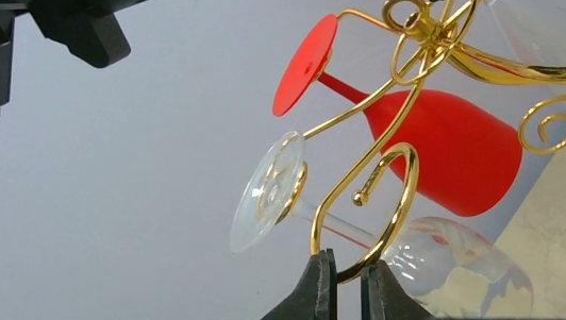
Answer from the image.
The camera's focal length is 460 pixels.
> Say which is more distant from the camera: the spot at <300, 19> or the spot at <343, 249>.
spot at <343, 249>
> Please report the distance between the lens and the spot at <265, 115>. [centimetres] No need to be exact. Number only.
49
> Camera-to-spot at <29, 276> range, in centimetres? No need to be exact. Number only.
51
